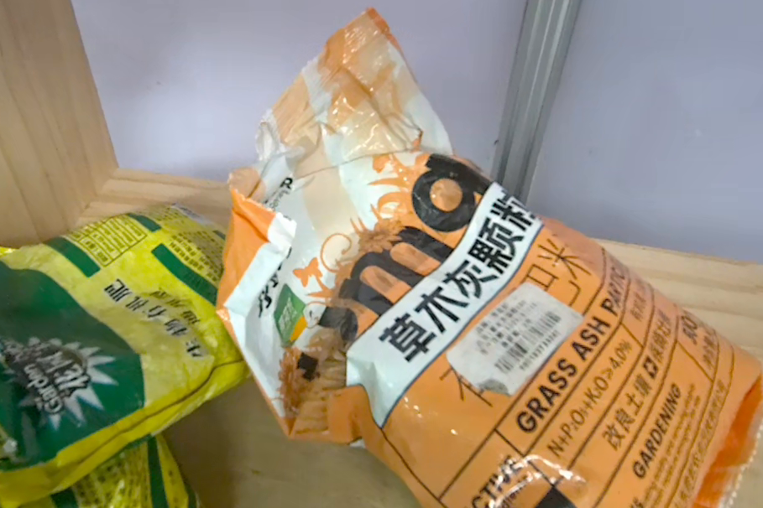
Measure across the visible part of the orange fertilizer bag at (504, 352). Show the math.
Physical size ≈ 9.5 cm
Edges: (395, 472), (601, 247)
Apparent size = √((601 - 395)² + (472 - 247)²) = 305 px
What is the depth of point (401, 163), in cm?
20.3
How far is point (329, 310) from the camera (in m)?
0.191
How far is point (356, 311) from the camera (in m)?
0.178
